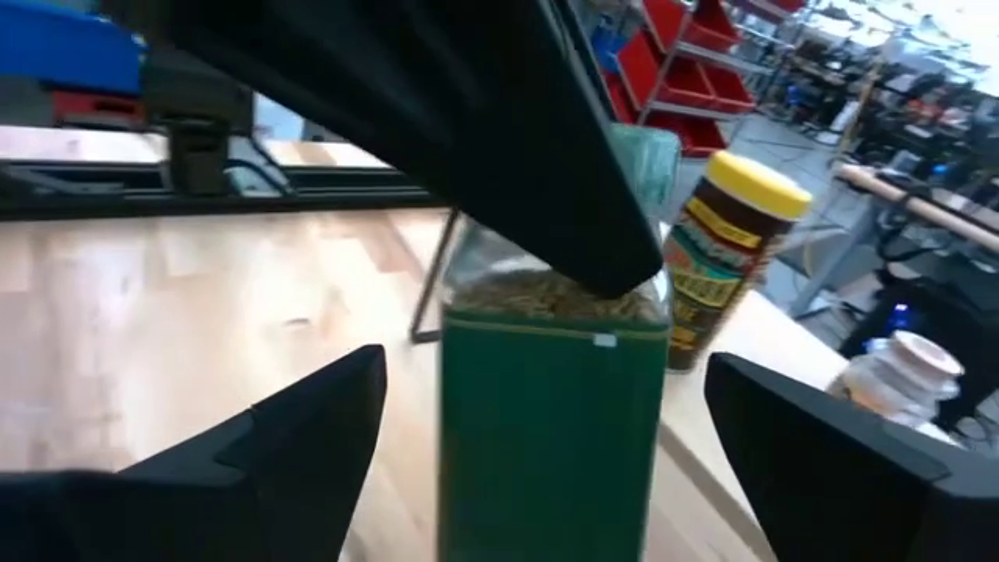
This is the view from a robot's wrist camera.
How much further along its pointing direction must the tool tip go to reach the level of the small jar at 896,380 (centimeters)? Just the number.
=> 11.9
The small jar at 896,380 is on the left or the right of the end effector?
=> right
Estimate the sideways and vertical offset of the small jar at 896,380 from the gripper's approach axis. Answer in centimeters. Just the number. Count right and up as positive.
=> 18.4, -7.5
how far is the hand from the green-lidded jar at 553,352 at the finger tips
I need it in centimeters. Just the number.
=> 1.7
